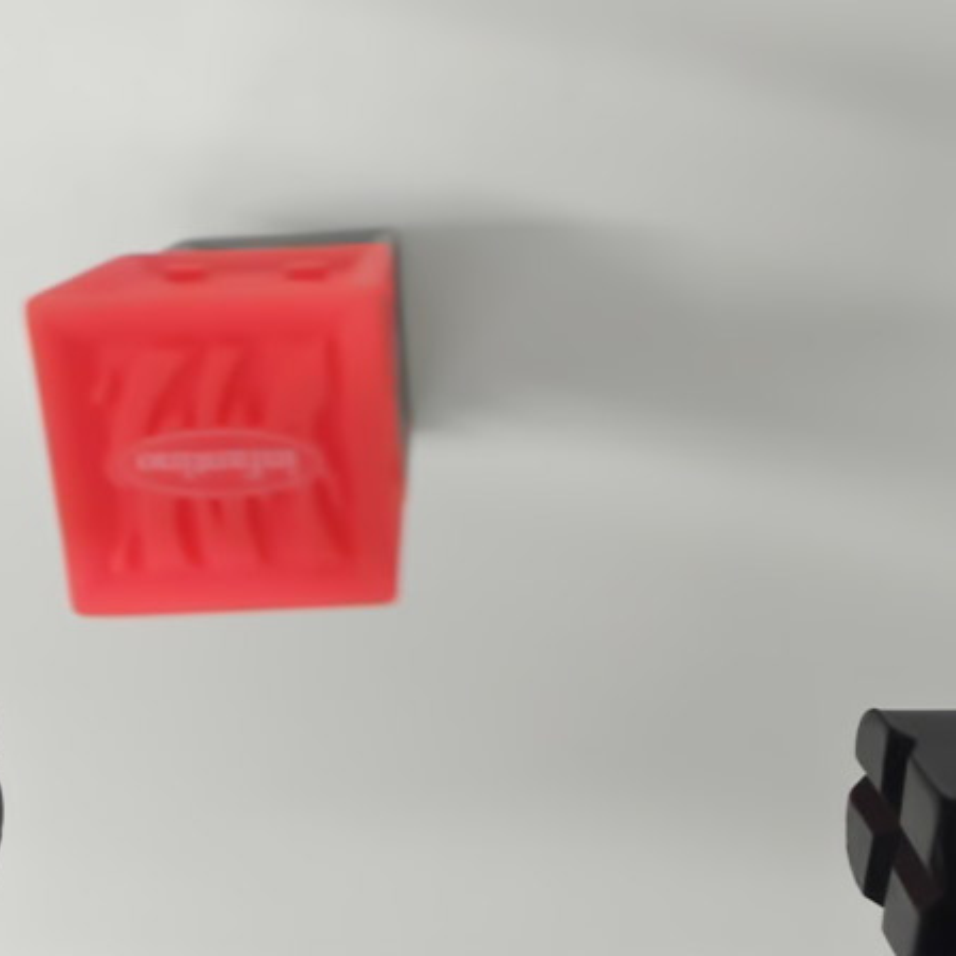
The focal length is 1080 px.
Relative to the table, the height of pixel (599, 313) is 0.0 cm.
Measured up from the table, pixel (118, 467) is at 10.6 cm.
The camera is 27.0 cm above the table.
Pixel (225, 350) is 10.5 cm above the table.
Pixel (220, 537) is 10.6 cm above the table.
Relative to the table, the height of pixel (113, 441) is 10.6 cm.
